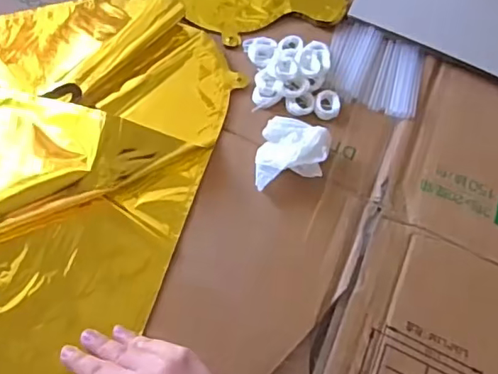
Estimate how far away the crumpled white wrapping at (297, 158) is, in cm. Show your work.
Edge pixels: (256, 153), (329, 153)
Physical size ≈ 6.0 cm
Size in the image = 329 - 256 = 73 px
Focal length ≈ 540 px
Depth = focal length * physical size / size in the image = 540 * 6.0 / 73 = 44.4 cm
